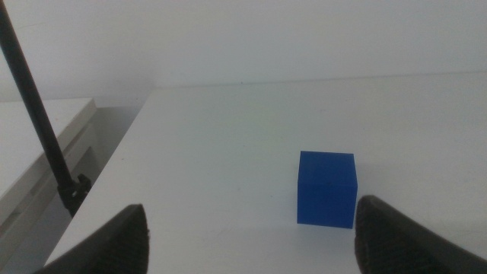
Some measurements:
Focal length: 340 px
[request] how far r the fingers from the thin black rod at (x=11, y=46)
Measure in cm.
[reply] Approximately 39.9 cm.
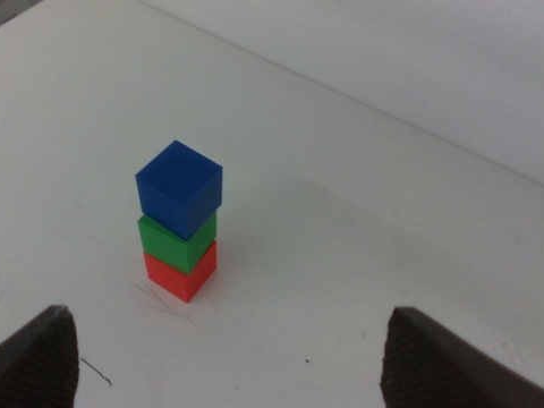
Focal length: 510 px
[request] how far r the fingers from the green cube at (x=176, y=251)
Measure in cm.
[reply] Approximately 32.3 cm.
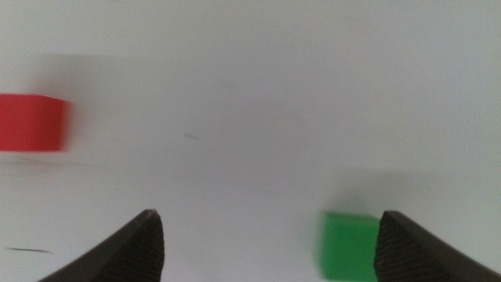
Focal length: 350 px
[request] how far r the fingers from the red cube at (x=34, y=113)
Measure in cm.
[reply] Approximately 28.2 cm.
